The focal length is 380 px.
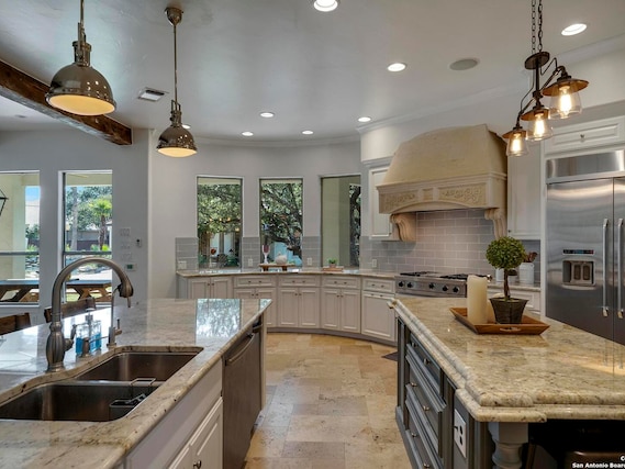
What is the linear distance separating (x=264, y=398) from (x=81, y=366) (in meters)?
1.72

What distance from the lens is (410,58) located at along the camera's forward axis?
10.7 ft

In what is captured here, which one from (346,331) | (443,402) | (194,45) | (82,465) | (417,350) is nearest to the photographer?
(82,465)

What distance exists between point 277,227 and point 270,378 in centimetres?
293

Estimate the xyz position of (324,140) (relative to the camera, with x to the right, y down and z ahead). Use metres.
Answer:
(0.19, -1.50, 6.08)

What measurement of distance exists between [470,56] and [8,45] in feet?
12.2

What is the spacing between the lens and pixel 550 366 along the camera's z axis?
4.31ft

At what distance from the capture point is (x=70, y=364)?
1.55 meters

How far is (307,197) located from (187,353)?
4.58 meters

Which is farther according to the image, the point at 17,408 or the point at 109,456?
the point at 17,408

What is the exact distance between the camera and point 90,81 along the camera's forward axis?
1.76 meters

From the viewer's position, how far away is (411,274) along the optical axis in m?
4.67

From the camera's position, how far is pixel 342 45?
3.03 metres

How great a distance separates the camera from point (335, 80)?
372 centimetres

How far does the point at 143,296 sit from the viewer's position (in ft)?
17.5

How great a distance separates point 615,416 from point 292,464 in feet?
6.41

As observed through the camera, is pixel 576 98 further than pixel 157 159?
No

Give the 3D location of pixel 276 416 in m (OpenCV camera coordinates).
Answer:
(-0.29, 1.46, 3.07)

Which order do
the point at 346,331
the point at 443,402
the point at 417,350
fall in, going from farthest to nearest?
the point at 346,331 → the point at 417,350 → the point at 443,402

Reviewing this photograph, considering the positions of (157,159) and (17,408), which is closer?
(17,408)

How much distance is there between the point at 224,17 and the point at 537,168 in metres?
3.08

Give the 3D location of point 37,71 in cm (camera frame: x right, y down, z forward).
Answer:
(-250, -148, 351)

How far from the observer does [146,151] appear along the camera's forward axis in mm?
5377
